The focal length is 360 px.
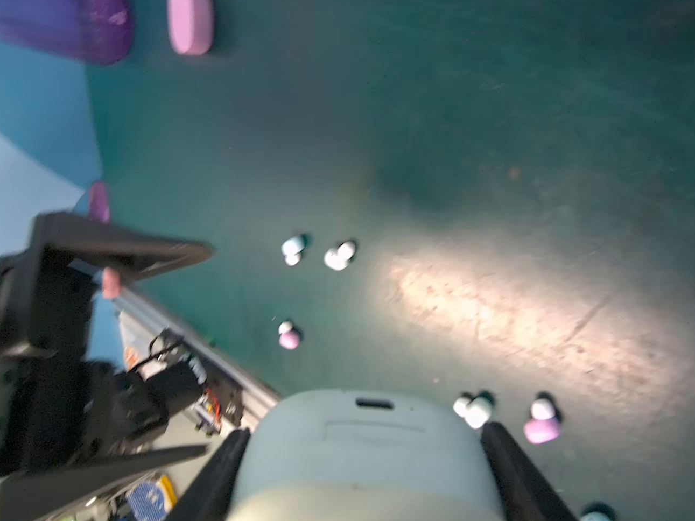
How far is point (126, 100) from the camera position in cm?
50.0

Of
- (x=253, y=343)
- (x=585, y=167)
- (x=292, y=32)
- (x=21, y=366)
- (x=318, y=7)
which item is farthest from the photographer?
(x=253, y=343)

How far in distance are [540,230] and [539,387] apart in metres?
0.099

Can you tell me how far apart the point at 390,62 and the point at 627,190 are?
0.529 ft

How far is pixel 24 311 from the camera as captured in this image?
0.171 meters

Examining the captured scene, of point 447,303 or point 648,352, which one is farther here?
point 447,303

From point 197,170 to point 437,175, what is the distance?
308mm

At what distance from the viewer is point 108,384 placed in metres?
0.213

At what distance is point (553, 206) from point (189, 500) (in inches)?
8.48

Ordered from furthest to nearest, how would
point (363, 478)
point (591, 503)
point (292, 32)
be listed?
point (292, 32) > point (591, 503) > point (363, 478)

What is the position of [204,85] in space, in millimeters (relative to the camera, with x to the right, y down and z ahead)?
(-152, -175, 381)

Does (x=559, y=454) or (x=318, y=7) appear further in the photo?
(x=318, y=7)

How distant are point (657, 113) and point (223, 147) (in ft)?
1.183

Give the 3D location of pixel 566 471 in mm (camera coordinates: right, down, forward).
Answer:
(146, 130, 245)

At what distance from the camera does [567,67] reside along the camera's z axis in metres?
0.187

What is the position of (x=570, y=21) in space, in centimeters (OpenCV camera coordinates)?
(11.5, -11.5, 18.1)

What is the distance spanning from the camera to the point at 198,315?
0.520 metres

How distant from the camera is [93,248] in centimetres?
18.2

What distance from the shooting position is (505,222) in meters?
0.227

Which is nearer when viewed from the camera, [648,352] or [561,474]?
[648,352]

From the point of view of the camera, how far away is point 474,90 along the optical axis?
21.8 centimetres

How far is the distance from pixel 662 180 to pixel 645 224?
0.021m

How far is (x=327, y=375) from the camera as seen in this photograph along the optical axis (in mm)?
376
